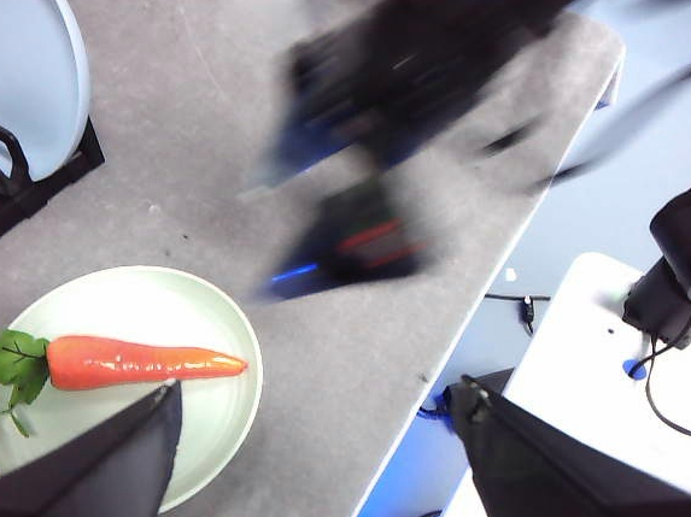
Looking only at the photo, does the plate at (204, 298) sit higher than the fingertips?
Yes.
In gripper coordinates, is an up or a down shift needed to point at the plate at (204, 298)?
Down.
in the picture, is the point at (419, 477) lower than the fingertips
Yes.
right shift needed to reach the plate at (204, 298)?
No.
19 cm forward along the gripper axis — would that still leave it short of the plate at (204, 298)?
Yes.
